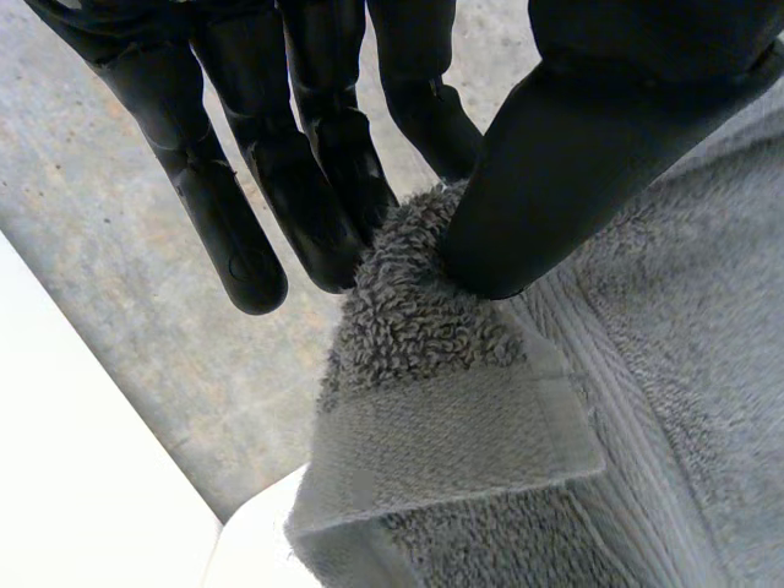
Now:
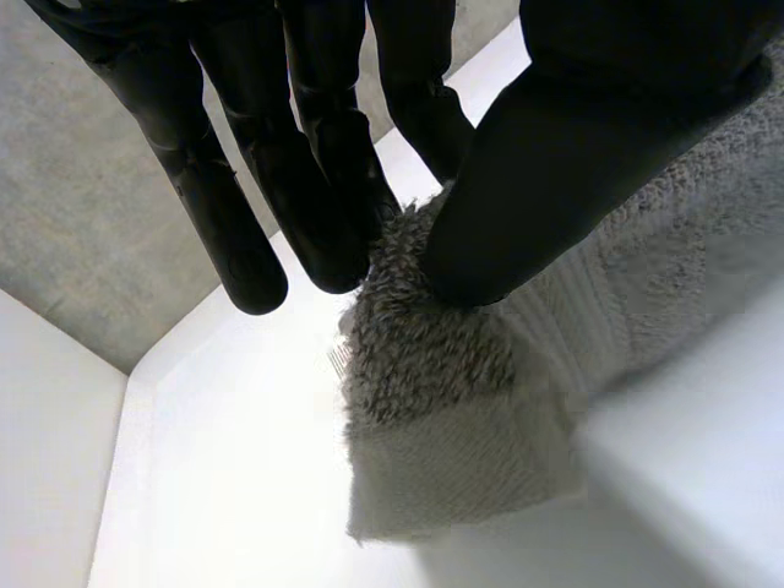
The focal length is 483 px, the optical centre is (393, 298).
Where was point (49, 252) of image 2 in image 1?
[191, 395]
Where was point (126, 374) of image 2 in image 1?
[222, 522]
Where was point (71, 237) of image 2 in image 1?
[212, 385]
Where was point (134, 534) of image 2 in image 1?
out of view
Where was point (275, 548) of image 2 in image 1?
out of view
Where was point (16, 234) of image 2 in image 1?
[171, 376]
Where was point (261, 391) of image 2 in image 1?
out of view
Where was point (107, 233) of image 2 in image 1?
[242, 386]
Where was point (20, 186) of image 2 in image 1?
[186, 337]
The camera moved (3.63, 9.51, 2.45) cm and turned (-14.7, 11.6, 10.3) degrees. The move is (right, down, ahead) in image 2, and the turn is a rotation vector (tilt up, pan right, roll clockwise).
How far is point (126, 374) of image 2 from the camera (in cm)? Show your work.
Match in image 1: (222, 522)
Lens distortion: small
Without the rotation = (222, 522) rotated by (14.7, -11.6, -10.3) degrees = (158, 432)
Parallax in y = 432 - 374 = 58 px
Pixels from centre = 432 - 298 = 134 px
Depth = (focal length · move down - pixels from centre · move ahead) / parallax = (483 · 9.51 - 134 · 2.45) / 58 = (4593.33 - 328.3) / 58 = 4265.03 / 58 = 73.5 cm
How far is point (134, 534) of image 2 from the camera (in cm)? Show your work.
Match in image 1: out of view, so can't triangulate
Depth ≈ 39.8 cm
